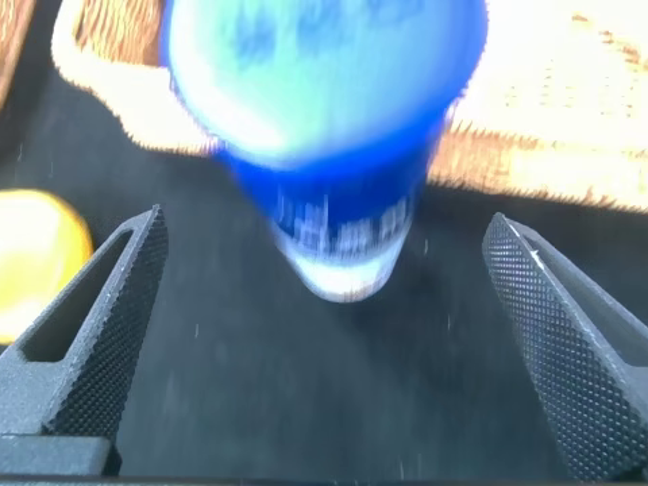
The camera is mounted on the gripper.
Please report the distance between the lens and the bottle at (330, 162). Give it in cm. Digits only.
6.7
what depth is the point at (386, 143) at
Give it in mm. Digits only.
68
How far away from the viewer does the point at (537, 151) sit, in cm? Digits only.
18.7
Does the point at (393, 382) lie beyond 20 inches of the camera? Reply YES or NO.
NO
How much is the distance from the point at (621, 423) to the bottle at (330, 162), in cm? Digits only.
6.7
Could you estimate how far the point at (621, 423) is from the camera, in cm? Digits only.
7.8
